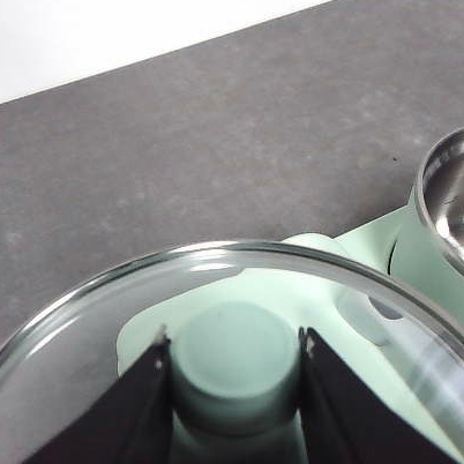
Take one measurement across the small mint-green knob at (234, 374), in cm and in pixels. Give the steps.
True size: about 2.9 cm
Opposite edges: (234, 302), (234, 435)
Size in pixels = 435 - 302 = 133 px
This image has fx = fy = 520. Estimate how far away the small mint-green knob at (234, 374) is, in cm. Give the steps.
Depth = focal length * true size / size in pixels = 520 * 2.9 / 133 = 11.3 cm
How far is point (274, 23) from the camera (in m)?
0.69
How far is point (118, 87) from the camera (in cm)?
60.8
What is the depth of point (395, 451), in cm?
7.4
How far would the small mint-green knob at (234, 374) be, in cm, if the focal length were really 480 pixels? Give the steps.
Depth = focal length * true size / size in pixels = 480 * 2.9 / 133 = 10.5 cm
